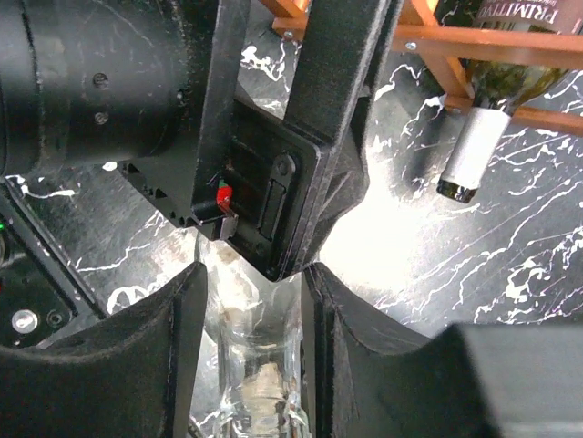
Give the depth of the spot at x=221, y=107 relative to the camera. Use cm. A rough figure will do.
About 11 centimetres.
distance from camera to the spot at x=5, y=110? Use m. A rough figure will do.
The depth is 0.08 metres.
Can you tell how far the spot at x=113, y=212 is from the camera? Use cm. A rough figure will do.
It's 33 centimetres away.
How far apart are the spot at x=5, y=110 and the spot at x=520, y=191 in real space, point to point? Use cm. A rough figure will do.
approx 40 centimetres
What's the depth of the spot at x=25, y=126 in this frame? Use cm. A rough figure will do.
Roughly 9 centimetres.
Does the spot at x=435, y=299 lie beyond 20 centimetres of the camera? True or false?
True
